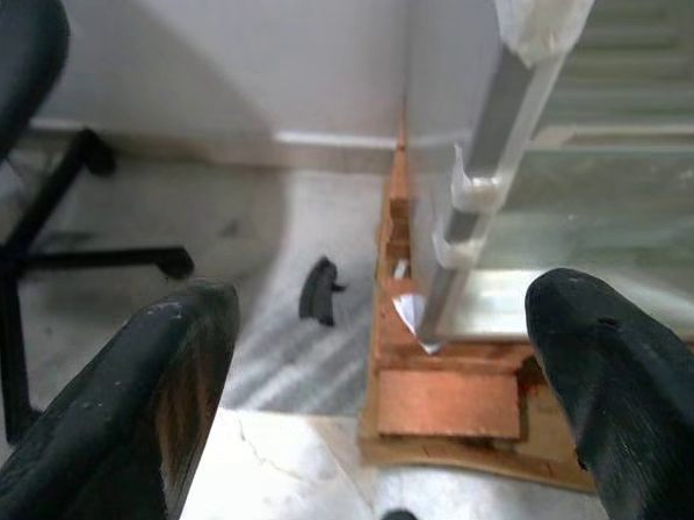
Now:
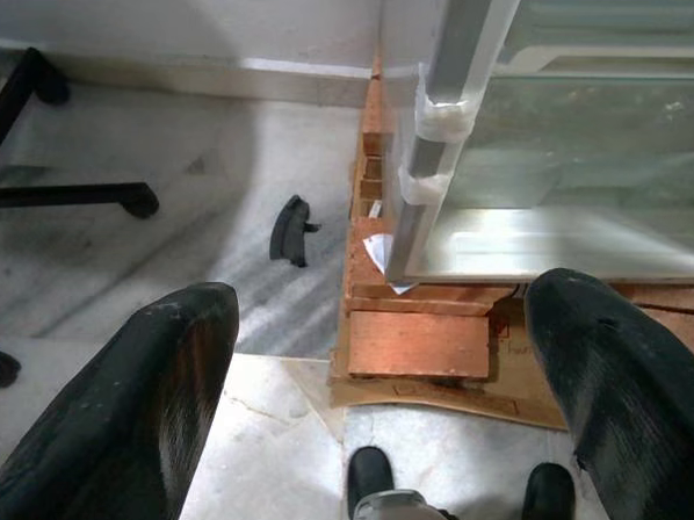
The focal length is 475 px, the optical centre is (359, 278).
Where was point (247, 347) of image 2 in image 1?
[277, 405]
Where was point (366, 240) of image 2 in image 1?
[395, 301]
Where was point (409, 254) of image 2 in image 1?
[440, 314]
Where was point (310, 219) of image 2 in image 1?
[337, 280]
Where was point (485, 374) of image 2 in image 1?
[516, 434]
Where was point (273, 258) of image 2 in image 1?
[302, 317]
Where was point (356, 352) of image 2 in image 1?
[386, 411]
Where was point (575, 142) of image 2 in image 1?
[595, 207]
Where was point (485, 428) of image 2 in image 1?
[519, 491]
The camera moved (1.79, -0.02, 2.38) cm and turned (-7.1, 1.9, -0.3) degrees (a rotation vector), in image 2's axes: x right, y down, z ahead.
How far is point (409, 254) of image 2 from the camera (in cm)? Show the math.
Match in image 1: (440, 314)
Lens distortion: small
With the camera's turn undone = (440, 314) rotated by (7.1, -1.9, 0.3) degrees = (424, 255)
Parallax in x = 424 - 409 = 15 px
Pixels from centre = 424 - 359 = 65 px
Depth = (focal length * move right - pixels from centre * move ahead) / parallax = (475 * 1.79 - 65 * 2.38) / 15 = (850.25 - 154.7) / 15 = 695.55 / 15 = 46.4 cm
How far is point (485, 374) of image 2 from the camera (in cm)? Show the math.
Match in image 1: (516, 434)
Lens distortion: small
With the camera's turn undone = (516, 434) rotated by (7.1, -1.9, 0.3) degrees = (493, 371)
Parallax in x = 493 - 485 = 8 px, too small to triangulate
Depth by eye: about 65.9 cm
